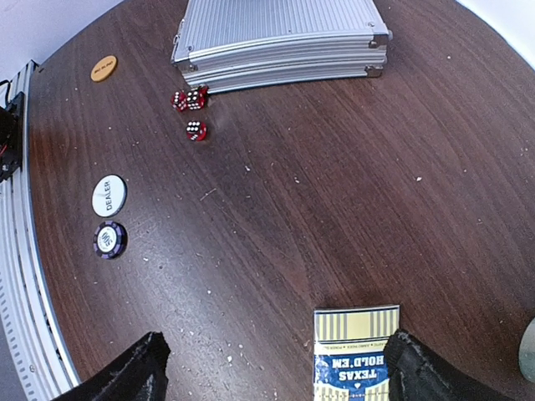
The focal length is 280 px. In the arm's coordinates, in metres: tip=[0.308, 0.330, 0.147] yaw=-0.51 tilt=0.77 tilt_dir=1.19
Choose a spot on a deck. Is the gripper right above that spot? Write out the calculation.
Deck: pixel (357, 355)
Spot straight below the gripper: (296, 321)
Offset right in the image ≈ 0.046 m
Offset up in the image ≈ -0.028 m
Image right, in the arm's axes = (cos(yaw), sin(yaw)) = (cos(-0.51), sin(-0.51)) = (0.873, -0.488)
Image up, in the arm's axes = (-sin(yaw), cos(yaw)) = (0.488, 0.873)
Move = offset right × image right + offset up × image up = 0.046 × (0.873, -0.488) + (-0.028) × (0.488, 0.873) = (0.026, -0.047) m
New position = tip + move = (0.308, 0.330) + (0.026, -0.047) = (0.334, 0.283) m
Distance to move = √(0.026² + (-0.047)²) = 0.054 m
Lined up (within 0.02 m)? 0.054 ≥ 0.02, so no
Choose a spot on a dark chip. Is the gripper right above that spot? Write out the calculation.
Dark chip: pixel (109, 240)
Spot straight below the gripper: (296, 321)
Offset right in the image ≈ -0.186 m
Offset up in the image ≈ 0.070 m
Image right, in the arm's axes = (cos(yaw), sin(yaw)) = (cos(-0.51), sin(-0.51)) = (0.873, -0.488)
Image up, in the arm's axes = (-sin(yaw), cos(yaw)) = (0.488, 0.873)
Move = offset right × image right + offset up × image up = -0.186 × (0.873, -0.488) + 0.070 × (0.488, 0.873) = (-0.128, 0.152) m
New position = tip + move = (0.308, 0.330) + (-0.128, 0.152) = (0.180, 0.482) m
Distance to move = √((-0.128)² + 0.152²) = 0.199 m
Lined up (within 0.02 m)? 0.199 ≥ 0.02, so no
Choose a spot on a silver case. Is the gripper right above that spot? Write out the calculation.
Silver case: pixel (276, 38)
Spot straight below the gripper: (296, 321)
Offset right in the image ≈ -0.003 m
Offset up in the image ≈ 0.237 m
Image right, in the arm's axes = (cos(yaw), sin(yaw)) = (cos(-0.51), sin(-0.51)) = (0.873, -0.488)
Image up, in the arm's axes = (-sin(yaw), cos(yaw)) = (0.488, 0.873)
Move = offset right × image right + offset up × image up = -0.003 × (0.873, -0.488) + 0.237 × (0.488, 0.873) = (0.113, 0.208) m
New position = tip + move = (0.308, 0.330) + (0.113, 0.208) = (0.421, 0.538) m
Distance to move = √(0.113² + 0.208²) = 0.237 m
Lined up (within 0.02 m)? 0.237 ≥ 0.02, so no
